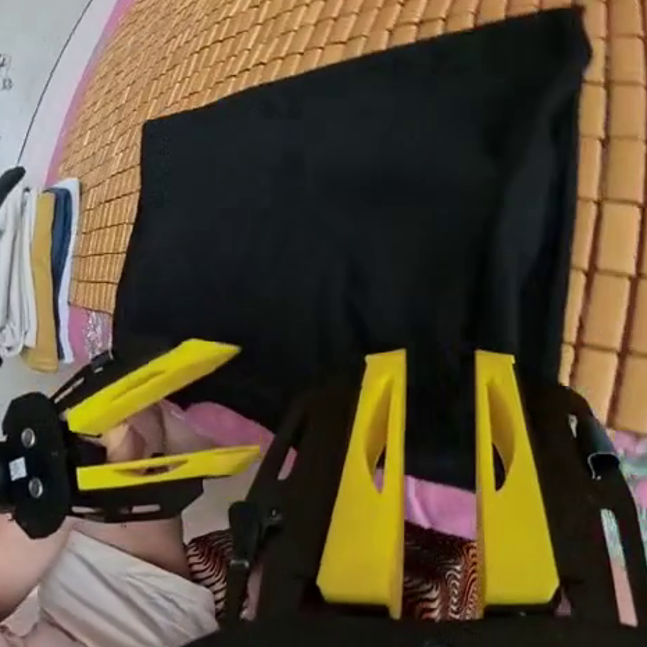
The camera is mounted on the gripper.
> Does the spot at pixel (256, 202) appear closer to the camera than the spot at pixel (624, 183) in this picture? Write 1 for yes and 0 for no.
0
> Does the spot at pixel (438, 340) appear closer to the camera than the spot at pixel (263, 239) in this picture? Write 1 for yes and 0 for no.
1
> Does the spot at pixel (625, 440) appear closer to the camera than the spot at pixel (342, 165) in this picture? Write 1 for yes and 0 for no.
1
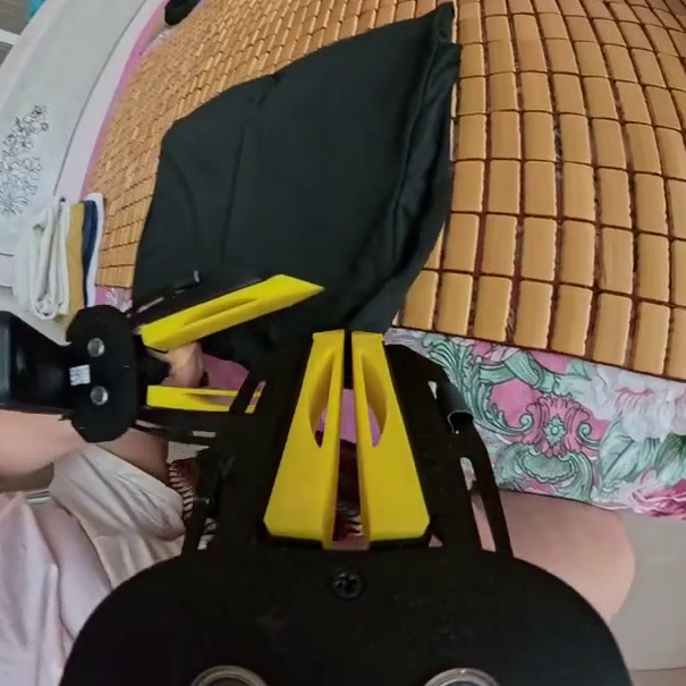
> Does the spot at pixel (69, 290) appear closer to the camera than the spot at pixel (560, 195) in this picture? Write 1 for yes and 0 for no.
0
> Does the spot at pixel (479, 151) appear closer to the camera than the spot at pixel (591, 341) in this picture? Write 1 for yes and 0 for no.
0
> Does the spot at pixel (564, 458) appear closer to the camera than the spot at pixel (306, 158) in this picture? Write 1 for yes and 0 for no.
1
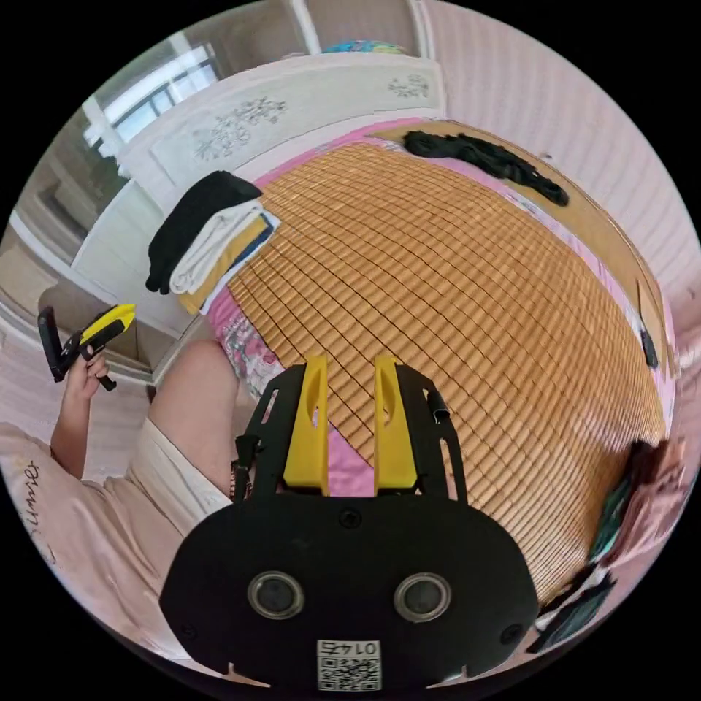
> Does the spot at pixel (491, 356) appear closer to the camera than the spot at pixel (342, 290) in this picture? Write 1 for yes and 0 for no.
1
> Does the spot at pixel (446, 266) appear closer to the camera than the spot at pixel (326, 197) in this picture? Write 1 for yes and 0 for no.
1
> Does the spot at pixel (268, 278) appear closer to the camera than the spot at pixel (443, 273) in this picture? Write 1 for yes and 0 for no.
0
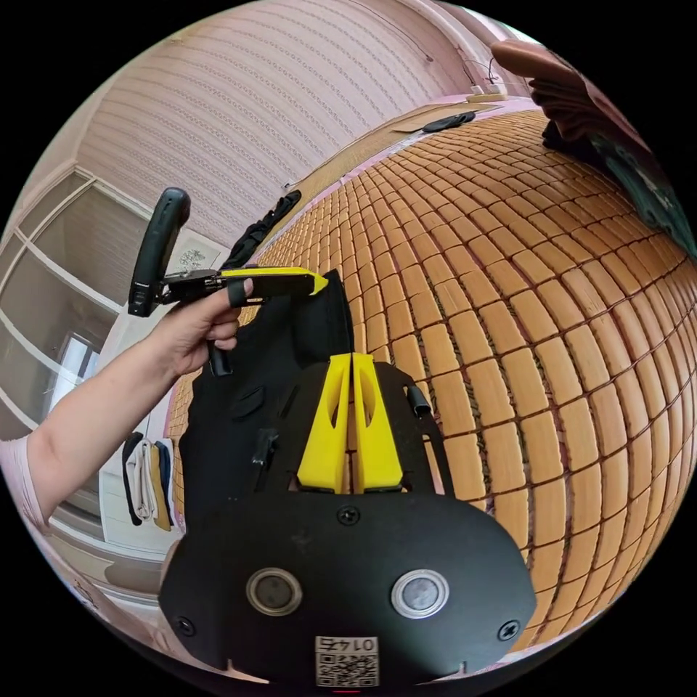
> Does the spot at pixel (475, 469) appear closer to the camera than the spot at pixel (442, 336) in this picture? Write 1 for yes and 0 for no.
1
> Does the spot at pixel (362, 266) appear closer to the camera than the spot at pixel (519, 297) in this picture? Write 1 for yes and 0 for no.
0
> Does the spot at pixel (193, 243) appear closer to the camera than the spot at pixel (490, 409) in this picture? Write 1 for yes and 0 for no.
0
